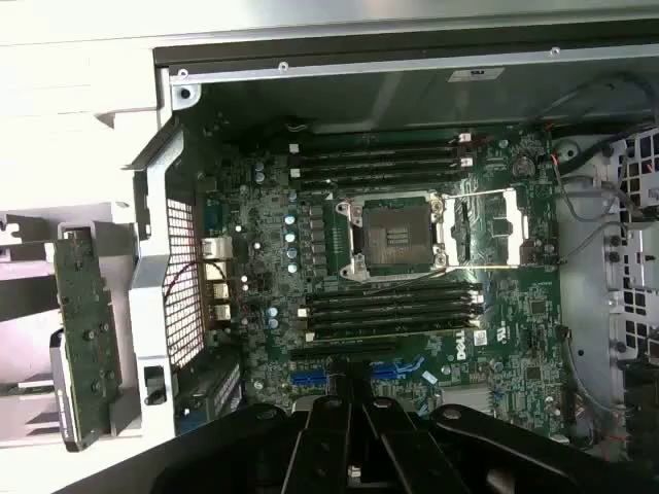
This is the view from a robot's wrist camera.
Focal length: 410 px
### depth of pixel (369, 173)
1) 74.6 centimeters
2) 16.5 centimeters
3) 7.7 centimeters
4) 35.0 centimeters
4)

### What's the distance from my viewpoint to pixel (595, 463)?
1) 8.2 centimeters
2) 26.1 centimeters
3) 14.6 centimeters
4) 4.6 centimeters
1)

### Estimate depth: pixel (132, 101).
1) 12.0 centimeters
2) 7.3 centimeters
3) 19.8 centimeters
3)

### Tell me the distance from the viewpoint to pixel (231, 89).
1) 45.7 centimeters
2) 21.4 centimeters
2)

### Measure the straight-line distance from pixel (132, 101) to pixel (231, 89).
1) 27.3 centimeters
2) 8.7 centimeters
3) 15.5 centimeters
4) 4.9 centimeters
4)

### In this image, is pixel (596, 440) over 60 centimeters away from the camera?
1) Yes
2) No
2)

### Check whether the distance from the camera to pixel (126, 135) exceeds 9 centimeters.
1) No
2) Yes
2)

